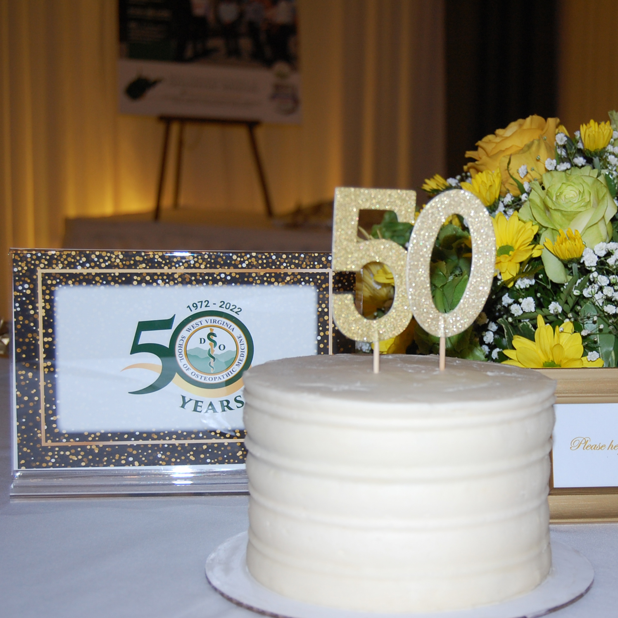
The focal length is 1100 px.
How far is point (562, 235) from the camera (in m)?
0.68
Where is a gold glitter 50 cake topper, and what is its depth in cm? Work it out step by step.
Position in the image: (410, 263)
Edges: (333, 253), (492, 272)
Size in the image = √((492 − 333)² + (272 − 253)²) = 160 px
Physical size ≈ 8.4 cm
Distance = focal length × physical size / size in the image = 1100 × 8.4 / 160 = 57.8 cm
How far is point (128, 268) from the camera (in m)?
0.66
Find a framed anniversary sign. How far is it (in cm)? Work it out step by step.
Position in the image: (151, 362)
Edges: (14, 429), (352, 278)
Size in the image = √((352 − 14)² + (429 − 278)²) = 370 px
Physical size ≈ 22.2 cm
Distance = focal length × physical size / size in the image = 1100 × 22.2 / 370 = 66.0 cm
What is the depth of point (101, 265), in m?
0.66
